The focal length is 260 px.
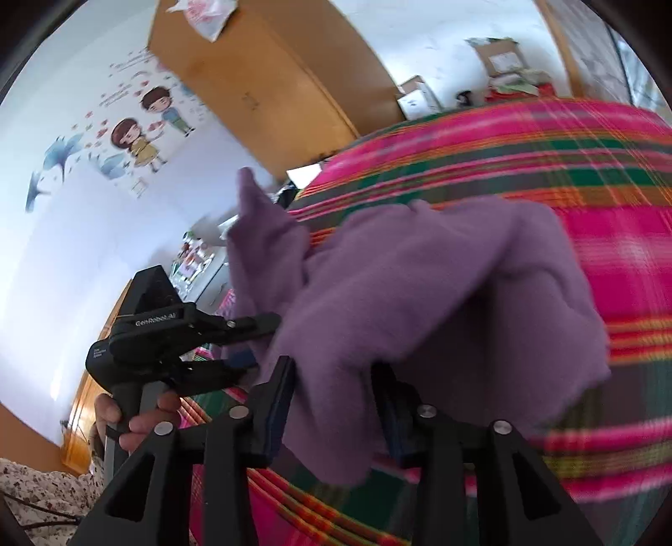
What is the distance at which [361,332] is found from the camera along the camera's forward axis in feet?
0.333

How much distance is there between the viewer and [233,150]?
1.407 meters

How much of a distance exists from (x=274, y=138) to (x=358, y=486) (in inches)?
60.02

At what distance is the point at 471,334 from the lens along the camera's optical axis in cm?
13.9

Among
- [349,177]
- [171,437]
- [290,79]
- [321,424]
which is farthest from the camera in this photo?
[290,79]

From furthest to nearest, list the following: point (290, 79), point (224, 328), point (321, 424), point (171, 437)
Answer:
point (290, 79) → point (224, 328) → point (321, 424) → point (171, 437)

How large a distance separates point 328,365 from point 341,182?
38.1cm

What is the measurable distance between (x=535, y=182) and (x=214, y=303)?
1181mm

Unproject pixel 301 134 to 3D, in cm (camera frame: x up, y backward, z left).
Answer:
(80.4, -110.8, 16.4)

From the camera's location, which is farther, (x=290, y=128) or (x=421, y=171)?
(x=290, y=128)

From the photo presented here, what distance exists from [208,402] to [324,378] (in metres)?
0.241

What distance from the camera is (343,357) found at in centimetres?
10.0

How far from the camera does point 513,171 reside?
0.649 feet

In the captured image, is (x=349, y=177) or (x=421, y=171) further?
(x=349, y=177)

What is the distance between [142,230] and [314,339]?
1.574 metres

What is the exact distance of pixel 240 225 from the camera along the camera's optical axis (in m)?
0.250

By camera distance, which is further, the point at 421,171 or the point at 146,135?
the point at 146,135

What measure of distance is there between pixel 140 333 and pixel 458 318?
0.711 ft

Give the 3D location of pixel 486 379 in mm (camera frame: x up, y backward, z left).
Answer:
(-47, -118, -83)

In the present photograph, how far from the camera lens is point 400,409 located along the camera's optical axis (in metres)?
0.082

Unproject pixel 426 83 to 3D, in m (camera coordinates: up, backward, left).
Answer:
(1.124, -0.960, -0.491)

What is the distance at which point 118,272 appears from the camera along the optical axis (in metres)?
1.100

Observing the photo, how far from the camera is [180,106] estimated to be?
1.081 meters
